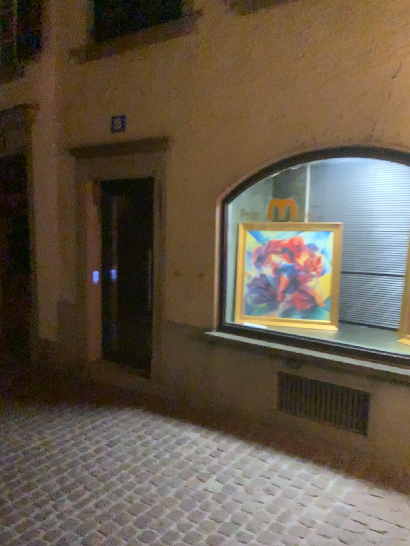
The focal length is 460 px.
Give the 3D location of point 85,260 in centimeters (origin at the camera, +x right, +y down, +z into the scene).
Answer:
(-125, -7, 481)

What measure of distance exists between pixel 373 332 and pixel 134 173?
8.47 feet

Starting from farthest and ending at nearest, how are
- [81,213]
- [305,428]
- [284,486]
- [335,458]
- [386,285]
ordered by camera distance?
[81,213] > [386,285] > [305,428] > [335,458] > [284,486]

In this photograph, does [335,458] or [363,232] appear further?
[363,232]

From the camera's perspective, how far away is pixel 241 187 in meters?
3.68

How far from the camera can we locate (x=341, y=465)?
3.04m

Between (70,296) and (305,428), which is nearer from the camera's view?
(305,428)

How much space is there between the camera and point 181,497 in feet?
8.96

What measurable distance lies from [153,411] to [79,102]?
3.21 meters

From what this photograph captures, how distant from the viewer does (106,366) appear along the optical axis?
4.89 m

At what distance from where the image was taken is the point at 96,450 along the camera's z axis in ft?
10.8

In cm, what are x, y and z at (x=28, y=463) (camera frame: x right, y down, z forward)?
(-122, 136, 318)

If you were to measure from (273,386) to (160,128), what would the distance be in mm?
2415

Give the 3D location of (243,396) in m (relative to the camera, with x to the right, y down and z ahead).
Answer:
(0.32, 1.06, 3.76)

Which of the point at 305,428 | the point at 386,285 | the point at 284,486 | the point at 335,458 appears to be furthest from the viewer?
the point at 386,285

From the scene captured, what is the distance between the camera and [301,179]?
413cm

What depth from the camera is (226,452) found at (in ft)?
10.6

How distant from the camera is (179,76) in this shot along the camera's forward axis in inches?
155

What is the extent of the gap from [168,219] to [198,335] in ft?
3.45

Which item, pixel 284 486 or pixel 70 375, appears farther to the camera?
pixel 70 375

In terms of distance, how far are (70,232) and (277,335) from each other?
2526mm

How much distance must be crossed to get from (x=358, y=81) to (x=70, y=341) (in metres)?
3.71

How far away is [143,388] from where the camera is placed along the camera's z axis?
4379mm
